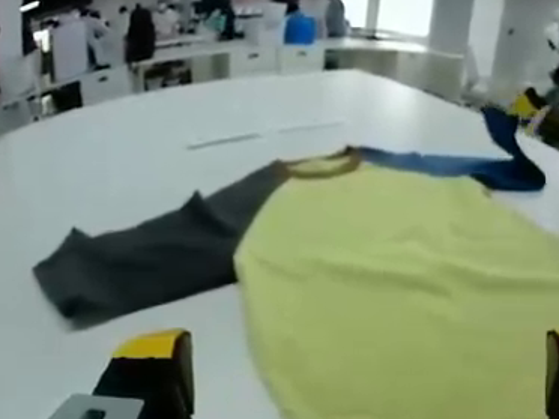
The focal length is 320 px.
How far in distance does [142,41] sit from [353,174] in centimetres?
221.5

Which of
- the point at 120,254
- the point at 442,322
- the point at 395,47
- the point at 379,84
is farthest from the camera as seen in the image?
the point at 395,47

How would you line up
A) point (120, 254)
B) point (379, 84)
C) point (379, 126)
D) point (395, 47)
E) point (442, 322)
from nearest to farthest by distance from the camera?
1. point (442, 322)
2. point (120, 254)
3. point (379, 126)
4. point (379, 84)
5. point (395, 47)

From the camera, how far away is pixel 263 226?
333 millimetres

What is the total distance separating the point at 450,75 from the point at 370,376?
3.513 meters

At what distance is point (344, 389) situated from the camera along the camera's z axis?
0.182m

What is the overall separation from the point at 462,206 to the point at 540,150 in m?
0.377

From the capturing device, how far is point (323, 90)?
2.831 feet

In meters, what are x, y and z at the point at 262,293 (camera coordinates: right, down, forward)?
(-0.016, 0.069, 0.258)

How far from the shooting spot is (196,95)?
86.7cm

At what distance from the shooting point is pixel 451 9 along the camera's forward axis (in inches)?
123.99

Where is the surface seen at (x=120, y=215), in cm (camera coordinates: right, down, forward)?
(-20.4, 0.8, 37.0)

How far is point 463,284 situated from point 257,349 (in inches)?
7.27

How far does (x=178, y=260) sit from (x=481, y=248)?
30.3cm

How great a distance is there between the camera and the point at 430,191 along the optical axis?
0.372 meters

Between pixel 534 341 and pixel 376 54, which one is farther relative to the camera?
pixel 376 54

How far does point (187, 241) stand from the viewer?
314 mm

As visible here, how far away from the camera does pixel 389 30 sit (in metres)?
4.853

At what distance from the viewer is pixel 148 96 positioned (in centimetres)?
92.7

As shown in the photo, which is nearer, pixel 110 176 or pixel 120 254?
pixel 120 254

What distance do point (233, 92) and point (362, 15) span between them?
565.2 cm

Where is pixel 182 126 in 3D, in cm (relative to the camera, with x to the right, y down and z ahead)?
(-21.0, -16.7, 63.7)

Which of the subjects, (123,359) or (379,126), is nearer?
(123,359)
